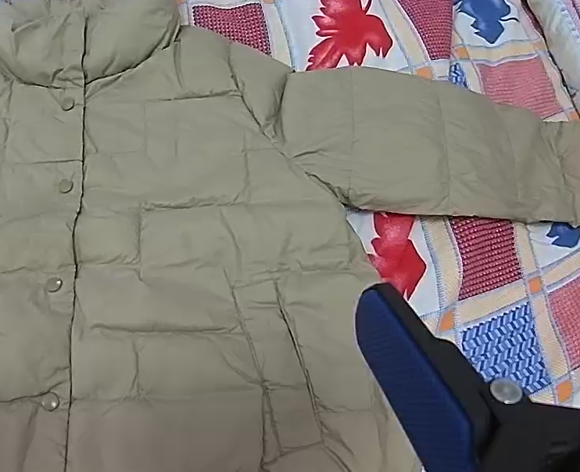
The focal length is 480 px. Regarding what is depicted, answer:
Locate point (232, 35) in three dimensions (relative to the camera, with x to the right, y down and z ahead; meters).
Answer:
(-0.063, -0.243, 0.552)

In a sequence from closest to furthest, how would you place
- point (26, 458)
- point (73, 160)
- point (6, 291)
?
point (26, 458) → point (6, 291) → point (73, 160)

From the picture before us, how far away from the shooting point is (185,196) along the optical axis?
17.18 inches

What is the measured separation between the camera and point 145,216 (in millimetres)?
424

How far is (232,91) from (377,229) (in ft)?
0.673

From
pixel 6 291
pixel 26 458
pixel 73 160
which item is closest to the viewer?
pixel 26 458

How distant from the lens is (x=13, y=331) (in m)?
0.347

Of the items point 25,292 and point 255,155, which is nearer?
point 25,292

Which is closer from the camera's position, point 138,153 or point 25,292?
point 25,292

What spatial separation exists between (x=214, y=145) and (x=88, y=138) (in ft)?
0.422

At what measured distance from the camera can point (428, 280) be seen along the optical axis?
44.7cm

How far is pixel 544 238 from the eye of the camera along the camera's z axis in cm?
50.5

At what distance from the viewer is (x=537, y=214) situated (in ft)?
1.616

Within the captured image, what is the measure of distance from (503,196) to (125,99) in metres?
0.414

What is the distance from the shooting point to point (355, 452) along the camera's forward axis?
36.2cm

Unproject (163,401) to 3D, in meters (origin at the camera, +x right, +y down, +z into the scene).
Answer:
(-0.091, 0.132, 0.356)

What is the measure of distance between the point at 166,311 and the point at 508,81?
0.516m

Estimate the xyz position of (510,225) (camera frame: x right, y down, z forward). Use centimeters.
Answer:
(24.5, -0.2, 49.3)

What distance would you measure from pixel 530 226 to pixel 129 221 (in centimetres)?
43.2

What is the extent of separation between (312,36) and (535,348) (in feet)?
1.432

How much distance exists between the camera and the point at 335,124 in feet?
1.557

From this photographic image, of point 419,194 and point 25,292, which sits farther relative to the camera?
point 419,194

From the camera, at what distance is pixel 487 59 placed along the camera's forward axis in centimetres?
58.7
